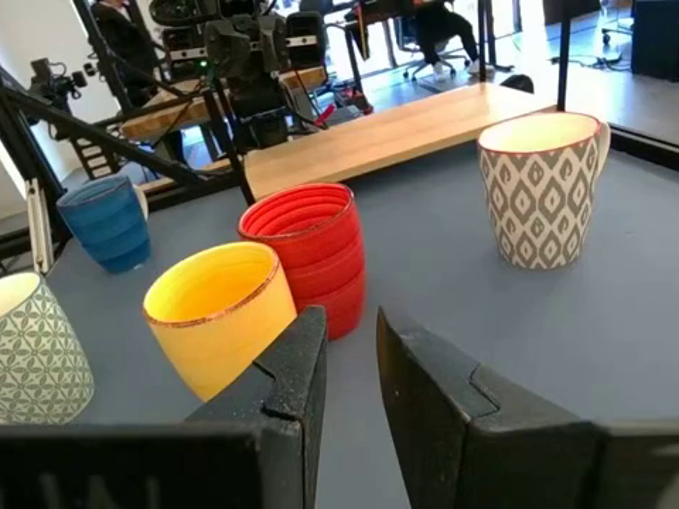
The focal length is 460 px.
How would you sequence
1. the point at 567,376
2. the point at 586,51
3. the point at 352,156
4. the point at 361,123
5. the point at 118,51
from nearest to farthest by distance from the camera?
the point at 567,376 → the point at 352,156 → the point at 361,123 → the point at 118,51 → the point at 586,51

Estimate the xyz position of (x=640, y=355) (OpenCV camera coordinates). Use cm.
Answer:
(18.6, 6.3, 28.9)

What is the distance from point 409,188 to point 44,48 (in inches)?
156.46

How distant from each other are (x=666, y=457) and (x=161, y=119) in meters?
2.126

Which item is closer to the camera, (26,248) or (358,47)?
(26,248)

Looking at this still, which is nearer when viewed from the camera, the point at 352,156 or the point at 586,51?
the point at 352,156

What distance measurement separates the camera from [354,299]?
0.350m

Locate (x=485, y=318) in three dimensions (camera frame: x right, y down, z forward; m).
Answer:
(0.109, 0.048, 0.345)

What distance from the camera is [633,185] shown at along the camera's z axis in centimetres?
45.4

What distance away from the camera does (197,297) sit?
30.5 cm

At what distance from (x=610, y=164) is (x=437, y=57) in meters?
3.622

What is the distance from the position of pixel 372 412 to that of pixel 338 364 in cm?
5.3

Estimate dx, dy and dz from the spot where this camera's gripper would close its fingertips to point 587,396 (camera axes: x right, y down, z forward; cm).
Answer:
(14.0, 6.5, 16.4)

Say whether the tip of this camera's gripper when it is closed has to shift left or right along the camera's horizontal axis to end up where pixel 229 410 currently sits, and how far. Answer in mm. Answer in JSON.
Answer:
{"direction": "left", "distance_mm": 21}

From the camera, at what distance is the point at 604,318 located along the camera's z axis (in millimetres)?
320

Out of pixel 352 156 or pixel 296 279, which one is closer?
pixel 296 279

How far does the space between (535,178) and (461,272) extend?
10.4 cm

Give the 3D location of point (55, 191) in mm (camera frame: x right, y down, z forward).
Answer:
(-466, -103, 730)

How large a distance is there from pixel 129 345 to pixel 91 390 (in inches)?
2.42

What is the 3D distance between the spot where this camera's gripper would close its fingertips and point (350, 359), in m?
0.239

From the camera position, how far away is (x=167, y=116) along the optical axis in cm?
191.4

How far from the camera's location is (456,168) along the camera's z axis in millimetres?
586

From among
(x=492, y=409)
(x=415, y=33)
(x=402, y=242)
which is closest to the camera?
(x=492, y=409)

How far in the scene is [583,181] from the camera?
333 mm

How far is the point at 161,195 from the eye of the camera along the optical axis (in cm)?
76.8

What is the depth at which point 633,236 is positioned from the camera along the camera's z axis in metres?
0.389

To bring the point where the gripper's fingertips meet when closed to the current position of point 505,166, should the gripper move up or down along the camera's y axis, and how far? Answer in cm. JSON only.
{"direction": "up", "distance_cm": 8.3}
